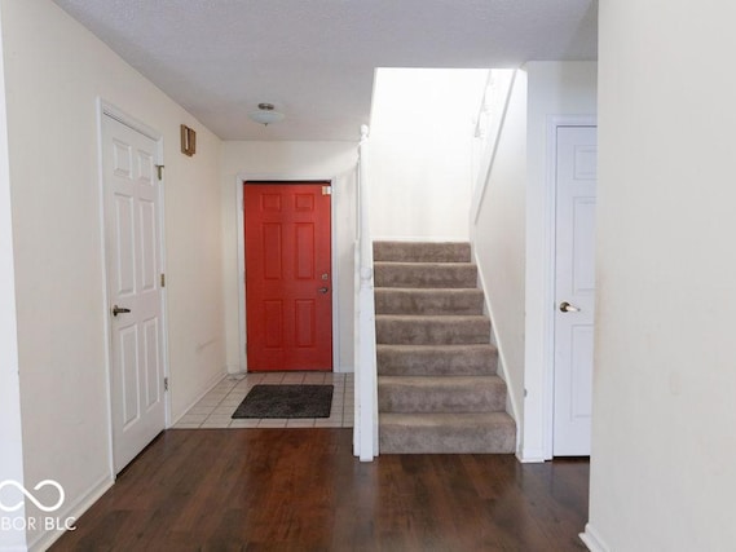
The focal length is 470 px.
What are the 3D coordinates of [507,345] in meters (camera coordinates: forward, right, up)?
(3.08, 0.92, -0.46)

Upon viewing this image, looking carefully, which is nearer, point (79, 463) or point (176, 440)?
point (79, 463)

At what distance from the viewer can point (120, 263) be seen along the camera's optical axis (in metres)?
2.64

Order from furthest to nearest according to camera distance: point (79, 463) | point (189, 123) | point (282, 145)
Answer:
point (282, 145) → point (189, 123) → point (79, 463)

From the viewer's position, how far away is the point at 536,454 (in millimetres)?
2753

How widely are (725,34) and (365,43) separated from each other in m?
1.63

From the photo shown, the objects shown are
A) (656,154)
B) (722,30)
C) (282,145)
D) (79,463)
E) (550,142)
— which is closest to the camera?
(722,30)

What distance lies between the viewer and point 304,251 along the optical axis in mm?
4731

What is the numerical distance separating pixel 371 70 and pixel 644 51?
5.25 feet

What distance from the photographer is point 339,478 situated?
2.54 m

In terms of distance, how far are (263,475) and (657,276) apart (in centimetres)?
215

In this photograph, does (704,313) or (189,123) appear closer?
(704,313)

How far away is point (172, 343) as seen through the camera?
3377 mm

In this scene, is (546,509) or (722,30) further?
(546,509)

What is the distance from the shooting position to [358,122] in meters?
3.94

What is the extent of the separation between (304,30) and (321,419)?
2513mm

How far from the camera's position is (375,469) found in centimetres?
265

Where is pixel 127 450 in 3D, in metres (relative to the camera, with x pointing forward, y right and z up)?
(2.70, -1.37, -1.00)

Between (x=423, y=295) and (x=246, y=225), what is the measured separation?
2027 mm

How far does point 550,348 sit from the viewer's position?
2745 mm

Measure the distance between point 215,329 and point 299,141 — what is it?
1974mm

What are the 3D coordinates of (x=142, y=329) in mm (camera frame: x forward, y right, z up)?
(2932, -1394, -329)

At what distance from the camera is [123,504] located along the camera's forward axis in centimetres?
228
